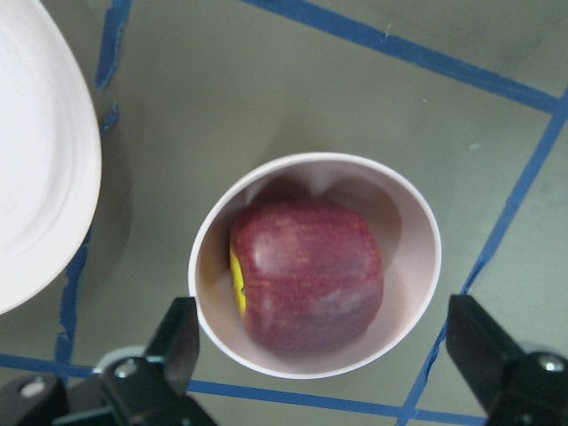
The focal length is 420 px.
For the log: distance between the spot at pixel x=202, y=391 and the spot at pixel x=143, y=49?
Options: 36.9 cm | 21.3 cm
21.3 cm
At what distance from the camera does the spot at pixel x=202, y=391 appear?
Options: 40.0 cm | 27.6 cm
27.6 cm
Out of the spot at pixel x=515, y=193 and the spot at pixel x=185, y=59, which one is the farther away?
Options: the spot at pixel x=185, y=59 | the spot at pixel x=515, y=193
the spot at pixel x=515, y=193
